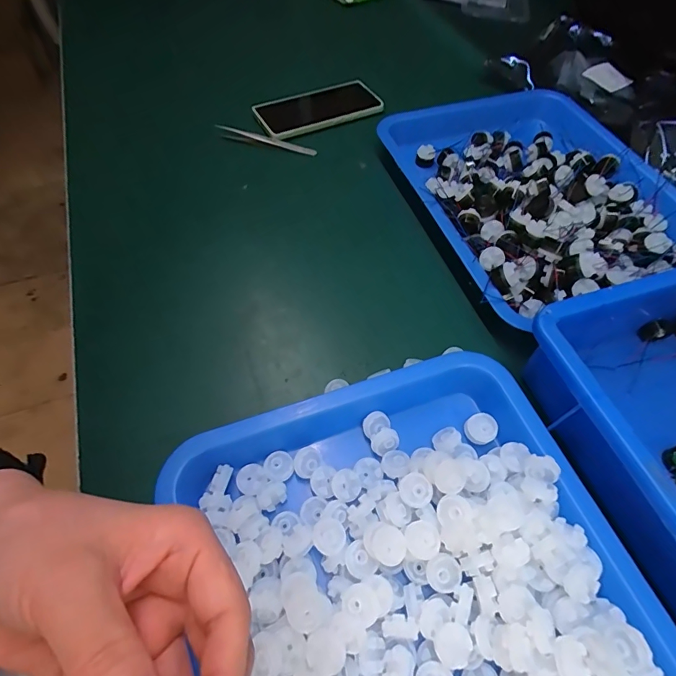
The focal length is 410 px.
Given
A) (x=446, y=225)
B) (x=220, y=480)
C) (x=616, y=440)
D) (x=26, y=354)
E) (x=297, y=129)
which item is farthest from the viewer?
(x=26, y=354)

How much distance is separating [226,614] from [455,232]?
1.140 ft

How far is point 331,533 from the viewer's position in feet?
0.83

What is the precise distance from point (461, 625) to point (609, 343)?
10.21 inches

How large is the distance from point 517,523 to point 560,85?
0.60 meters

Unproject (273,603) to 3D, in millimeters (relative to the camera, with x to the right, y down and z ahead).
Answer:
(-37, 153, 234)

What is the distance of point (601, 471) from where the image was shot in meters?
0.28

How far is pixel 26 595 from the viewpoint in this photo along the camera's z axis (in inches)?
5.16

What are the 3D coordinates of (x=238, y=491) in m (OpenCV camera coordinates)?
(-0.069, 0.106, 0.282)

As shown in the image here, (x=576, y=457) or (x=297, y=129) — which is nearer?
(x=576, y=457)

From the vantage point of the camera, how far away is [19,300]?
42.54 inches

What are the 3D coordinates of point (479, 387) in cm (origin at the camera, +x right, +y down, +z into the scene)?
(11.1, 3.9, 31.9)

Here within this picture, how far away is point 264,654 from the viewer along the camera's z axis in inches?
8.41

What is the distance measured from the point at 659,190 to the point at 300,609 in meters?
0.51

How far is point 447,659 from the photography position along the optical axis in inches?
8.74

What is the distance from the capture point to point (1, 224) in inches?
44.63

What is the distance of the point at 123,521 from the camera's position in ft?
0.53

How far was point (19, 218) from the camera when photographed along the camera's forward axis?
1.13 meters

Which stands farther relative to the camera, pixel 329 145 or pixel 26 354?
pixel 26 354

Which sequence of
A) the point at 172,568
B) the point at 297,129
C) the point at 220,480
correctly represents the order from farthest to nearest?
1. the point at 297,129
2. the point at 220,480
3. the point at 172,568

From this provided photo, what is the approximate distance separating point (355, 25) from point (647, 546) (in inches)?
33.46

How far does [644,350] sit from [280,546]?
33.6cm

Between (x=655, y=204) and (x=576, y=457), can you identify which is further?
(x=655, y=204)
